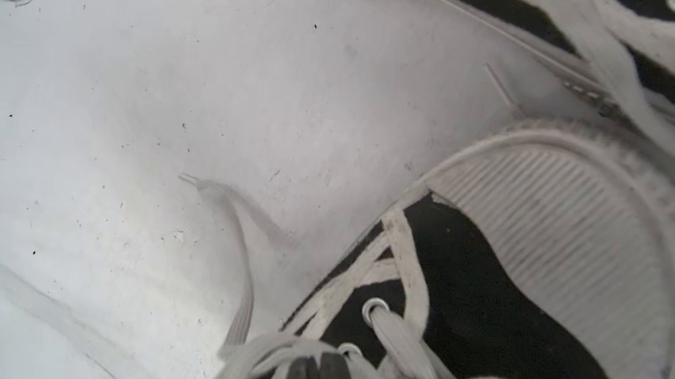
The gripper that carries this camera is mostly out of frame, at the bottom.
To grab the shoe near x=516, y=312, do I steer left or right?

right

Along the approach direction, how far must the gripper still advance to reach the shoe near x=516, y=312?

2.2 cm

